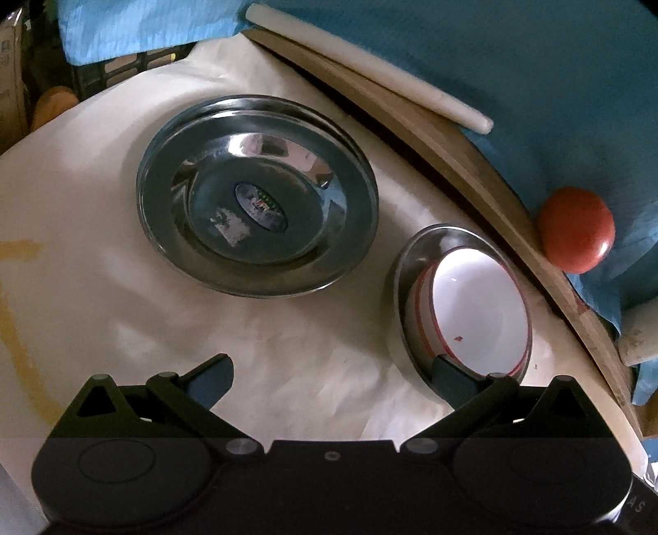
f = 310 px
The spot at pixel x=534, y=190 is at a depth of 22.3cm.
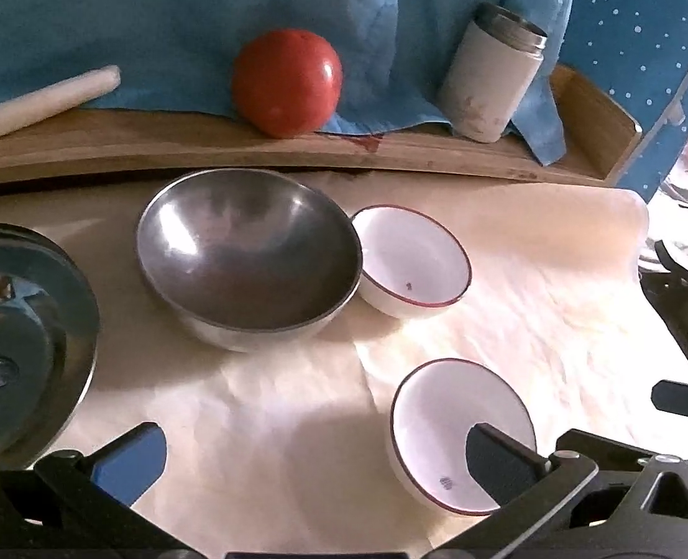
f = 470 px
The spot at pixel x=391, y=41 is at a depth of 31.2cm.
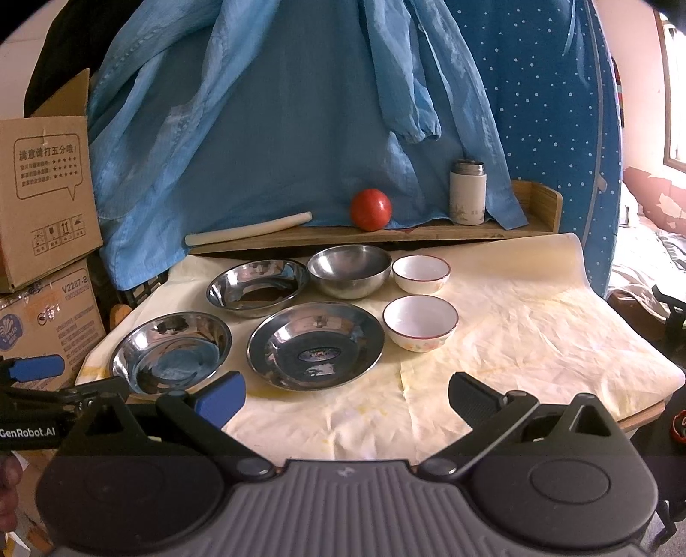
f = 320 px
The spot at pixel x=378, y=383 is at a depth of 26.6cm.
